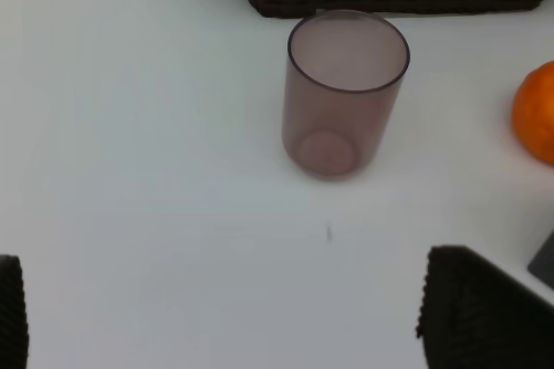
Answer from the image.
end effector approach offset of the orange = 0.296 m
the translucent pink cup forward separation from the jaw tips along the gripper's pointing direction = 0.284 m
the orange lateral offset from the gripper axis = 0.208 m right
